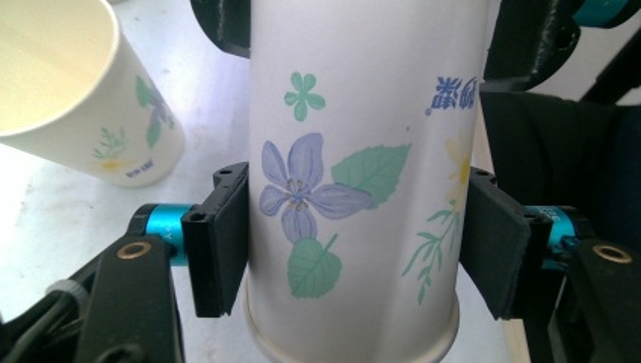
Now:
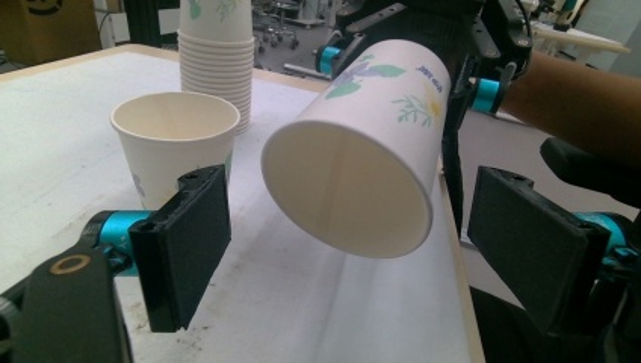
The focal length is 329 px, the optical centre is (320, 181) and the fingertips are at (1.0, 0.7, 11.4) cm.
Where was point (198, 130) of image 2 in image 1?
[87, 49]
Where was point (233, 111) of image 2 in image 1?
[99, 4]
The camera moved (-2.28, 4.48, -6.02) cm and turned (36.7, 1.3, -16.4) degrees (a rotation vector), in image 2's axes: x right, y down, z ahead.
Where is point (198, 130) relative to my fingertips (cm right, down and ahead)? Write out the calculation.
Same point in image 1: (87, 49)
Lens distortion: small
Without the rotation = (87, 49) rotated by (-36.7, -1.3, 16.4) degrees = (113, 208)
Parallax in x = 113 - 198 = -85 px
Pixels from centre = 113 - 320 = -207 px
Depth = (focal length * move right - pixels from centre * move ahead) / parallax = (329 * (-2.28) - (-207) * (-6.02)) / (-85) = (-750.12 - 1246.14) / (-85) = -1996.26 / (-85) = 23.5 cm
Right of the camera = (x - centre x) * depth / focal length = (198 - 320) * 23.5 / 329 = -8.7 cm
Down from the camera = (y - centre y) * depth / focal length = (130 - 181) * 23.5 / 329 = -3.6 cm
Offset = (right, down, depth) - fingertips = (-8.7, -3.6, 23.5) - (1.0, 0.7, 11.4) = (-9.7, -4.3, 12.1) cm
Between the fingers? no
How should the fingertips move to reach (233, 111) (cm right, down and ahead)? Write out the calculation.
Same point in image 1: (99, 4)
Lens distortion: small
Without the rotation = (99, 4) rotated by (-36.7, -1.3, 16.4) degrees = (146, 179)
Parallax in x = 146 - 233 = -87 px
Pixels from centre = 146 - 320 = -174 px
Depth = (focal length * move right - pixels from centre * move ahead) / parallax = (329 * (-2.28) - (-174) * (-6.02)) / (-87) = (-750.12 - 1047.48) / (-87) = -1797.6 / (-87) = 20.7 cm
Right of the camera = (x - centre x) * depth / focal length = (233 - 320) * 20.7 / 329 = -5.5 cm
Down from the camera = (y - centre y) * depth / focal length = (111 - 181) * 20.7 / 329 = -4.4 cm
Offset = (right, down, depth) - fingertips = (-5.5, -4.4, 20.7) - (1.0, 0.7, 11.4) = (-6.5, -5.1, 9.3) cm
Between the fingers? no
